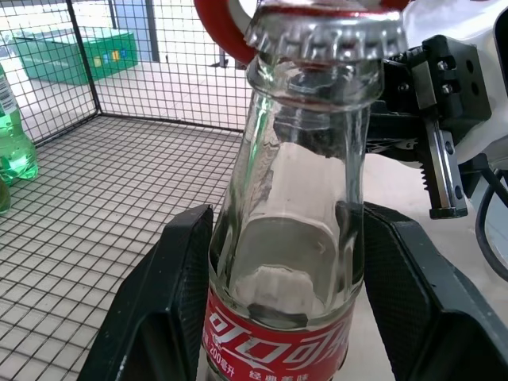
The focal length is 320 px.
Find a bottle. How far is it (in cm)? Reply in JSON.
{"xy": [300, 86], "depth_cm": 7.0}
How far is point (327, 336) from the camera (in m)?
0.085
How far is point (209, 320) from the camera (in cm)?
9.9
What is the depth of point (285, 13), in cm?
6.6
